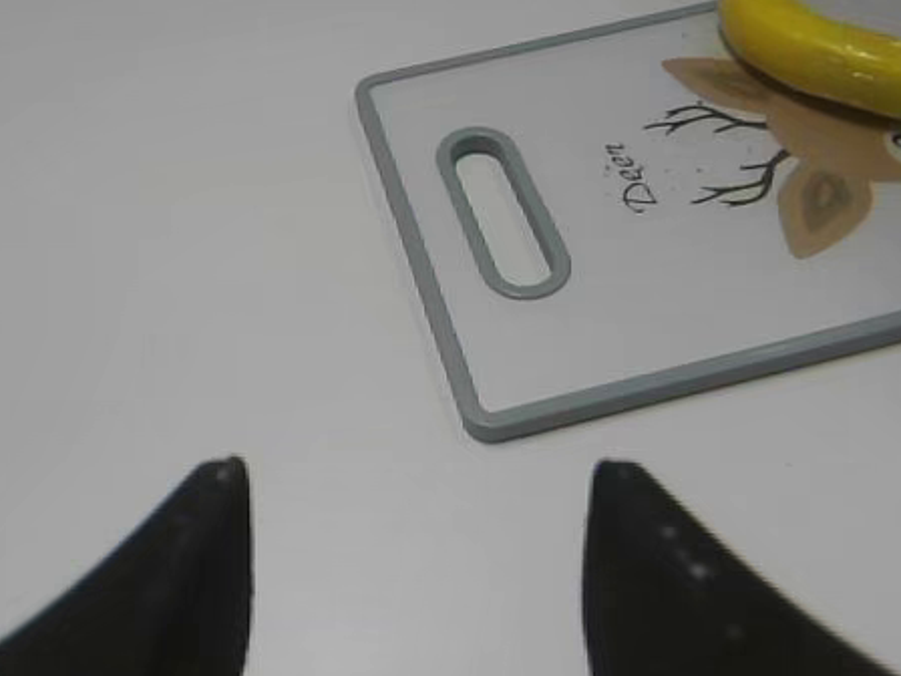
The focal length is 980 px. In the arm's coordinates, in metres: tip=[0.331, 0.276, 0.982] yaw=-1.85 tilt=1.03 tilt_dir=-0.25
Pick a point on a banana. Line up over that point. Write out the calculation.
Banana: at (885, 75)
Spot straight below the gripper: below the picture
Error right in the picture: about 0.207 m
Error up in the picture: about 0.301 m
Picture right, in the arm's axes = (cos(yaw), sin(yaw)) = (cos(-1.85), sin(-1.85)) = (-0.276, -0.961)
Picture up, in the arm's axes = (-sin(yaw), cos(yaw)) = (0.961, -0.276)
Move = error right * picture right + error up * picture up = 0.207 * (-0.276, -0.961) + 0.301 * (0.961, -0.276) = (0.232, -0.282) m
Target = tip + move = (0.331, 0.276) + (0.232, -0.282) = (0.563, -0.006) m
Distance to move = sqrt(0.232^2 + (-0.282)^2) = 0.365 m
Lined up to begin with (within 0.02 m)? 0.365 >= 0.02, so no
